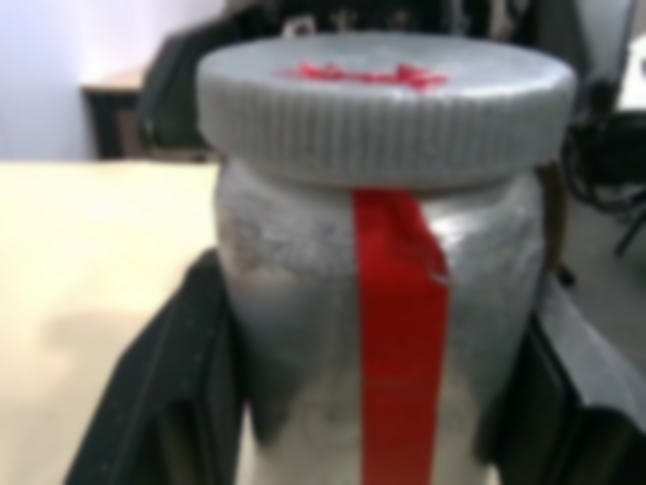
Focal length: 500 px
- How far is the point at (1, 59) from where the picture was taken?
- 82.4 cm.
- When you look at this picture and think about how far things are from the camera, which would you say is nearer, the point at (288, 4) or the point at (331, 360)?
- The point at (331, 360).
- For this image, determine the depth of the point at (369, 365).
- 6.1 cm.
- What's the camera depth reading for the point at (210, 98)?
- 6.0 cm.
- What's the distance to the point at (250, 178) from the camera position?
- 6.0 cm.
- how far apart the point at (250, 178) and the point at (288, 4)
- 9.0 cm.
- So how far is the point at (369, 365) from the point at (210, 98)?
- 3.8 cm.
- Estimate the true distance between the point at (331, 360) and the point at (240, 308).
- 1.5 cm.
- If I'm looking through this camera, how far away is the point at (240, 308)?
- 6.7 cm.
